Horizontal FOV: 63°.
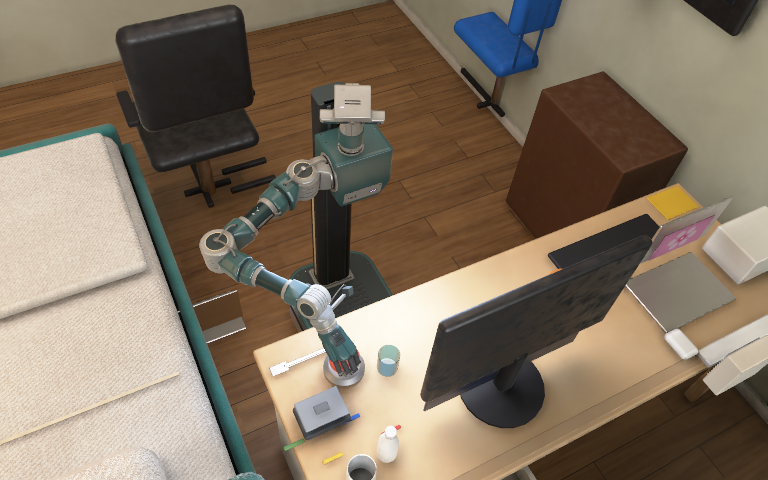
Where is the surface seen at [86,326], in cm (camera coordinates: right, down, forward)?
(-102.5, 29.8, 217.4)

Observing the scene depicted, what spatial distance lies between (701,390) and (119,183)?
8.326 ft

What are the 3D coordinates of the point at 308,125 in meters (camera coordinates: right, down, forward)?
(-0.435, -0.659, 3.635)

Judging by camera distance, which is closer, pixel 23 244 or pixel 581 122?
pixel 23 244

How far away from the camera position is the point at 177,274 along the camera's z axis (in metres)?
2.500

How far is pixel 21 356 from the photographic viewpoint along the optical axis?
2.091 m

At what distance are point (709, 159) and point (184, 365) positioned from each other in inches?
84.52

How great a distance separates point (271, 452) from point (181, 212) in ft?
4.378

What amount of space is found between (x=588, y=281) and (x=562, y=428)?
540 millimetres

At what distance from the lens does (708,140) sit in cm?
250.2

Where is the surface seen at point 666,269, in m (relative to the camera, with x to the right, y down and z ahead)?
(0.980, 0.102, 2.190)

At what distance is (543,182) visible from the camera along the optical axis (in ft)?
9.821

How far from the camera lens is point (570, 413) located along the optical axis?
185.1 centimetres

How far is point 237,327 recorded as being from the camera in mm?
2784

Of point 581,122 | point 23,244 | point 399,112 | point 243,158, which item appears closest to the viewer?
point 23,244

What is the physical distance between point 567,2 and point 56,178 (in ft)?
7.786

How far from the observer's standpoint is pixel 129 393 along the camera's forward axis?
6.655 ft

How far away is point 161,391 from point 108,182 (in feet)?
3.081

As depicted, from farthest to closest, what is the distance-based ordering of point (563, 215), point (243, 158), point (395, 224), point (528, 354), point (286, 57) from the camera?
point (286, 57) > point (243, 158) > point (395, 224) > point (563, 215) > point (528, 354)

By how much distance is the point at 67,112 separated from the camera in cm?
357.0

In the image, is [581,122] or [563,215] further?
[563,215]

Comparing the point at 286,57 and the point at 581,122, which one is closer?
the point at 581,122

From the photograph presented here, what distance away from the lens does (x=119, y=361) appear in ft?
6.899
